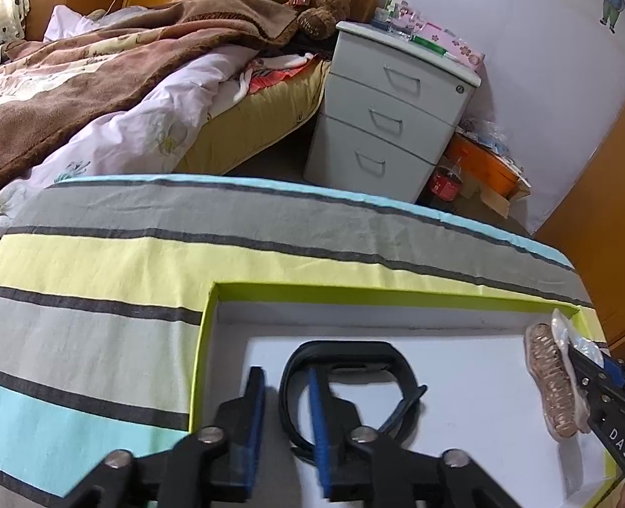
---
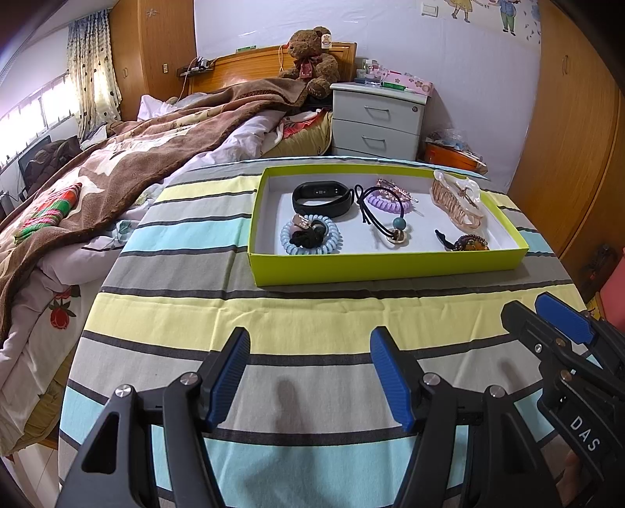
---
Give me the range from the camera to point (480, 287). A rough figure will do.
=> 179 mm
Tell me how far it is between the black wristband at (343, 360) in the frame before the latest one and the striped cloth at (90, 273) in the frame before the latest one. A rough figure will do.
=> 141 mm
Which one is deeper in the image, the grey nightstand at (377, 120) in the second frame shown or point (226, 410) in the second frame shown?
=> the grey nightstand at (377, 120) in the second frame shown
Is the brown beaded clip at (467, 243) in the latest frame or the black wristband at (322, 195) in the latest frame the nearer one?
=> the brown beaded clip
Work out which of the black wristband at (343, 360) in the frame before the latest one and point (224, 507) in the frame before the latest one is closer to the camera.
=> point (224, 507) in the frame before the latest one
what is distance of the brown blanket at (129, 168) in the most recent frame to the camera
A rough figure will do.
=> 474 mm
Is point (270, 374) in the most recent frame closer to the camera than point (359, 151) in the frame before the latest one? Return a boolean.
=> true
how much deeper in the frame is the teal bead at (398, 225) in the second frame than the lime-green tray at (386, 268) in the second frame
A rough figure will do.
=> 38 mm
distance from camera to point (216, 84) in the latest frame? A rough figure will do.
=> 1357 mm
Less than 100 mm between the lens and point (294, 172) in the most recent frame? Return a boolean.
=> false
